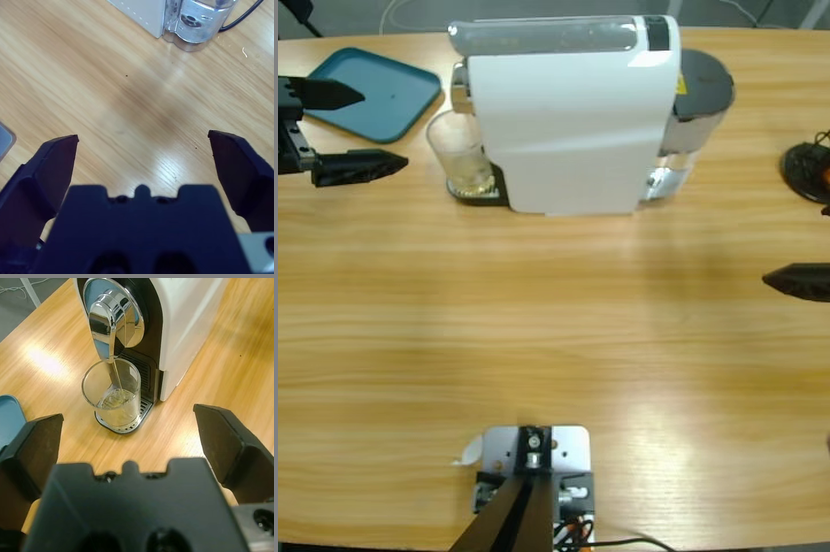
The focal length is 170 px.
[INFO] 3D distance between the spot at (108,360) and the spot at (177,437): 171 mm
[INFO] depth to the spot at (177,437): 283 mm
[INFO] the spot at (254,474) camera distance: 73 mm
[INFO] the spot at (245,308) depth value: 396 mm
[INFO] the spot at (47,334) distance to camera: 402 mm
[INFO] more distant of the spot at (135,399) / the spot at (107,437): The spot at (107,437)
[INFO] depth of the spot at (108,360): 177 mm
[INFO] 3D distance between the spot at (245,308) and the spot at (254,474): 456 mm
